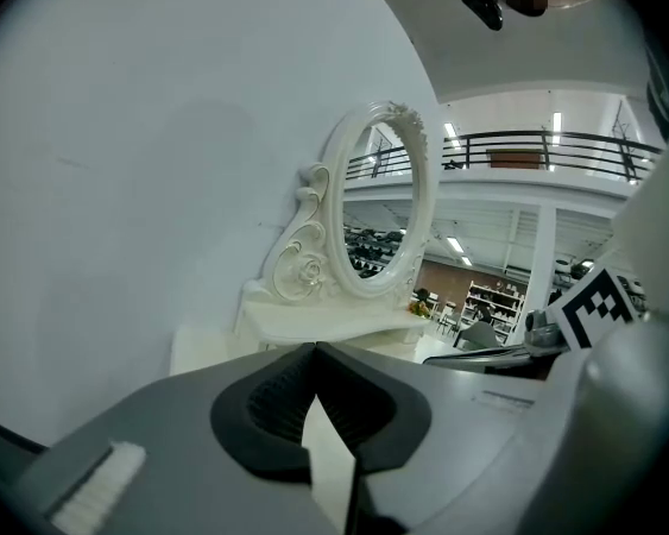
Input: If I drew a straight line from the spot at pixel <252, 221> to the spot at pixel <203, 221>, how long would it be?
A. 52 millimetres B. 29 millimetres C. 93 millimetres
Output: C.
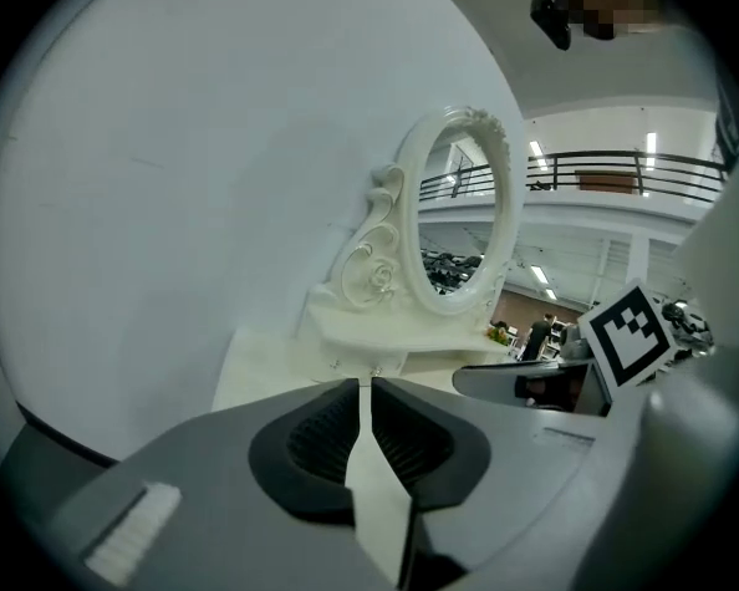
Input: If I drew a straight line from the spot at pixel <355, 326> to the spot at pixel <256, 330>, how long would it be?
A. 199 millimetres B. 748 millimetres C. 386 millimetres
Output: A.
